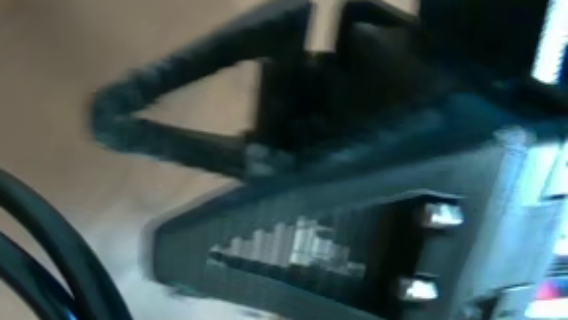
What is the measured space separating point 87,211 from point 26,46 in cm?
12.6

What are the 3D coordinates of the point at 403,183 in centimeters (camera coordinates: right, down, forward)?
(2.4, 0.5, 14.3)

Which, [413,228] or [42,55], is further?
[42,55]

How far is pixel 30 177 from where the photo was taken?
0.401m

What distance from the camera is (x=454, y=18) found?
0.617 ft

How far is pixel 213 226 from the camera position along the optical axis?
0.141 meters

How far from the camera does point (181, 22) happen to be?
68.1 cm

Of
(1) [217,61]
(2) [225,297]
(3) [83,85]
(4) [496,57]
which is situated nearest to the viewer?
(2) [225,297]

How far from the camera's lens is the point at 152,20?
61.5 centimetres

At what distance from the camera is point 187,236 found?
141 mm

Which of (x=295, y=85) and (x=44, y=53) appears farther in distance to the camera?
(x=44, y=53)

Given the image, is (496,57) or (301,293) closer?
(301,293)

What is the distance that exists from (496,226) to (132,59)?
1.519 feet

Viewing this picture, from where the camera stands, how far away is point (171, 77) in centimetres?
19.7

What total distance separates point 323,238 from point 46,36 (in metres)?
0.365

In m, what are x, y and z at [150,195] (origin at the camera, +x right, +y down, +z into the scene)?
(-0.117, 0.031, 0.545)

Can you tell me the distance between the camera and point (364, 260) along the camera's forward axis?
0.519ft

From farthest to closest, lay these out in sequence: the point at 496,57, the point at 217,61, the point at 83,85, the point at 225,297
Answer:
the point at 83,85, the point at 217,61, the point at 496,57, the point at 225,297

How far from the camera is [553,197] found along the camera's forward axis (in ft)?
0.527

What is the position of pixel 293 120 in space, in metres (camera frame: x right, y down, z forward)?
(0.002, -0.013, 0.220)

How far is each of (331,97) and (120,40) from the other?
0.380 meters

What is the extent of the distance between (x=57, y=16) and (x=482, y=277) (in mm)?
400
